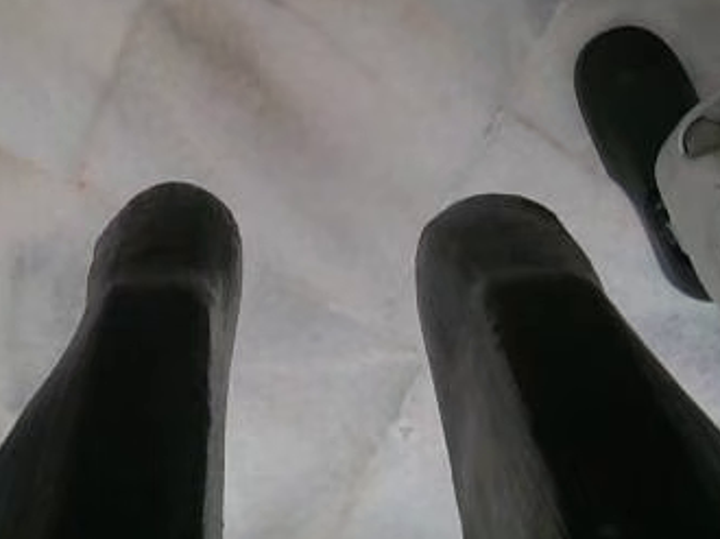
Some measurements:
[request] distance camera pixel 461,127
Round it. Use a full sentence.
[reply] The depth of pixel 461,127 is 61 centimeters.
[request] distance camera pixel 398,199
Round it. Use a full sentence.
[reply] The depth of pixel 398,199 is 63 centimeters.
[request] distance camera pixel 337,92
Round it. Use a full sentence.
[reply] The depth of pixel 337,92 is 62 centimeters.
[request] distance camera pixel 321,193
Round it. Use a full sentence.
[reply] The depth of pixel 321,193 is 63 centimeters.
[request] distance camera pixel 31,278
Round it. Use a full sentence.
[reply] The depth of pixel 31,278 is 68 centimeters.
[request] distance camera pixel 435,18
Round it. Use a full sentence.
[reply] The depth of pixel 435,18 is 60 centimeters.
